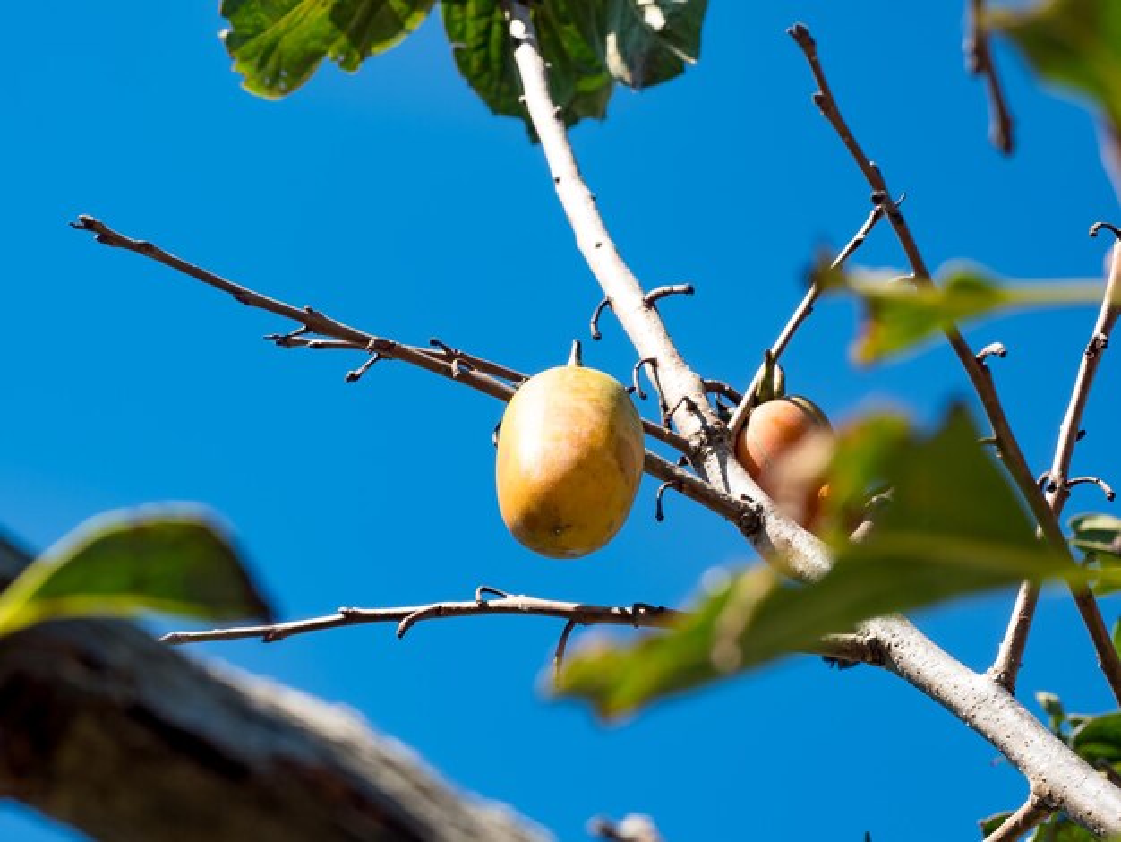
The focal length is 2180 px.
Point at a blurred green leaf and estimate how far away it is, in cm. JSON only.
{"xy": [864, 581], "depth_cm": 42.8}
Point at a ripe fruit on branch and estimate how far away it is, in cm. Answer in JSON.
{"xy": [568, 461], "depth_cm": 83.3}
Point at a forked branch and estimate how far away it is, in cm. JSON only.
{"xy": [428, 362], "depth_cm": 82.1}
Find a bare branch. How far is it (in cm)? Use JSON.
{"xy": [443, 613], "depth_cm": 75.6}
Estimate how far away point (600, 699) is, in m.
0.426
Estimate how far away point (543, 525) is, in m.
0.848
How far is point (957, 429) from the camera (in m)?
0.434
